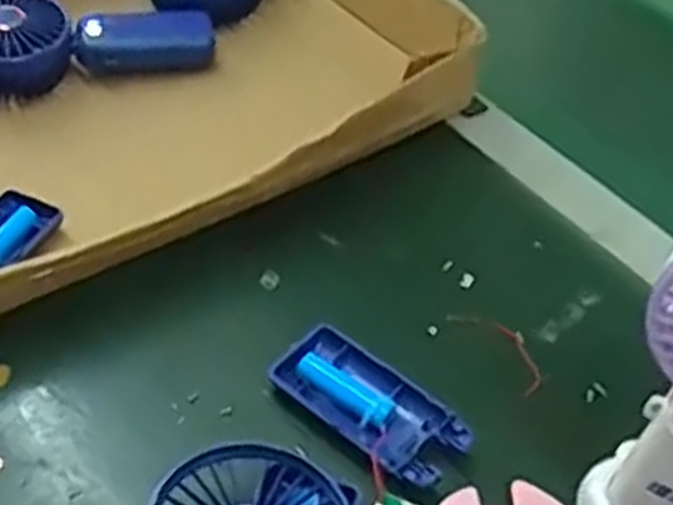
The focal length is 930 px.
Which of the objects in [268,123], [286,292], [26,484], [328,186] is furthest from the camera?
[268,123]

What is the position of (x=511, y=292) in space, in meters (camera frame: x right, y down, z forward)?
(0.090, 0.023, 0.534)

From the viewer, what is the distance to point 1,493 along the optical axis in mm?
414

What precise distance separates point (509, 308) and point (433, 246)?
0.06 meters

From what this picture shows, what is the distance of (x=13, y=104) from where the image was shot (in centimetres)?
61.0

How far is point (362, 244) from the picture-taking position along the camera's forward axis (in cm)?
54.7

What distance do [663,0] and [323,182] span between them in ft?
1.73

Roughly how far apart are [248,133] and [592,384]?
0.894 feet

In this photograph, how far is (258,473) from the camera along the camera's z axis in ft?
1.35

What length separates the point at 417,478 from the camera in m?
0.44

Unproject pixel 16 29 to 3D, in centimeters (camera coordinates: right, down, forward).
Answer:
(-21.1, -15.0, 60.1)

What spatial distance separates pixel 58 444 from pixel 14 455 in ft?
0.07

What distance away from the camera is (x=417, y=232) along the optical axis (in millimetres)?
557

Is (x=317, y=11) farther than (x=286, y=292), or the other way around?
(x=317, y=11)

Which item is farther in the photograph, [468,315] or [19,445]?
[468,315]

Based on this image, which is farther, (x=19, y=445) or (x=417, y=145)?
(x=417, y=145)

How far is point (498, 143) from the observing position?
0.62 meters

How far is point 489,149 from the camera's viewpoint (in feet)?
2.03

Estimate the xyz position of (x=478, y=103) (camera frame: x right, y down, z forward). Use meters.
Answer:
(0.085, -0.094, 0.640)

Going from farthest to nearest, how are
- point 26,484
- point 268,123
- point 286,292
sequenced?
point 268,123
point 286,292
point 26,484

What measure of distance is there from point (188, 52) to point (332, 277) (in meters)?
0.21

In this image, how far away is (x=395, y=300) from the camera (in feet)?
1.72

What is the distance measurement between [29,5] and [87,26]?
0.136ft
